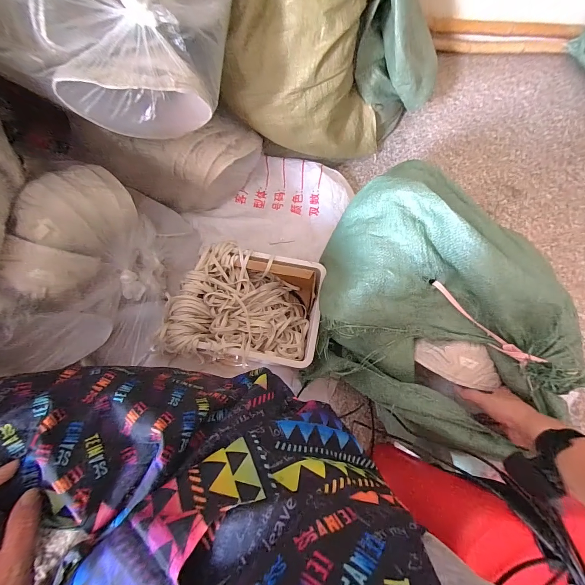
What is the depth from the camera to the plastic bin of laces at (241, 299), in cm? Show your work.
Edge pixels: (169, 300), (318, 328)
Physical span across the view ≈ 36.1 cm
Span in pixels = √((318 - 169)² + (328 - 300)²) = 152 px
Focal length ≈ 290 px
Distance from the camera = focal length · physical span / span in pixels = 290 · 36.1 / 152 = 68.9 cm
